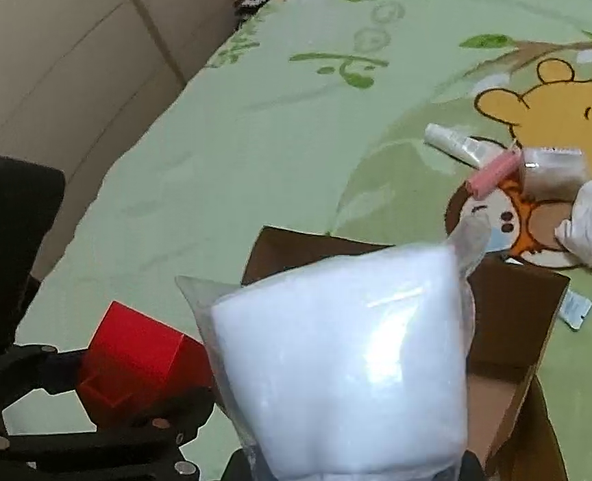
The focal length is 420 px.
the cardboard box located at x=519, y=307-the small light-blue sachet located at x=577, y=307 closer to camera ... the cardboard box
distance from the small light-blue sachet located at x=577, y=307 to the cardboard box located at x=519, y=307 ... 141 mm
pixel x=408, y=66 camera depth ... 635 mm
